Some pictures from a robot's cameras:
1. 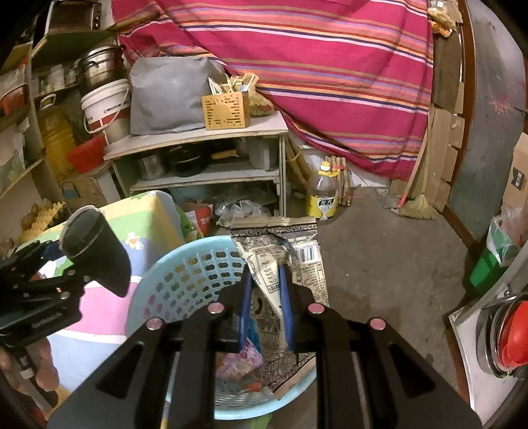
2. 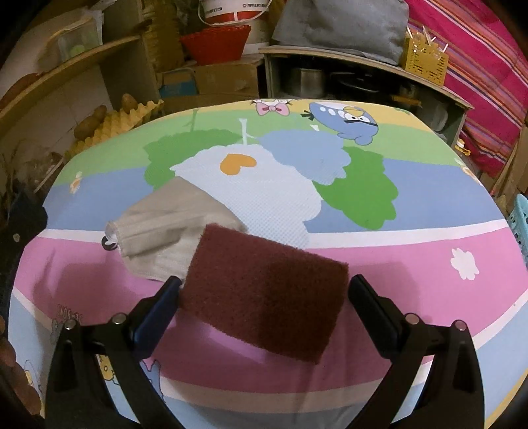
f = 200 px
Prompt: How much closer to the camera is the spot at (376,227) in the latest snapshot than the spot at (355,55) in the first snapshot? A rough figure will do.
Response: 555 mm

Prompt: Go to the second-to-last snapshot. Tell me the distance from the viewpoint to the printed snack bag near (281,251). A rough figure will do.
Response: 144 mm

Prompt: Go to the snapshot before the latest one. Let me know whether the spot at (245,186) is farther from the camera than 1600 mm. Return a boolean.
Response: false

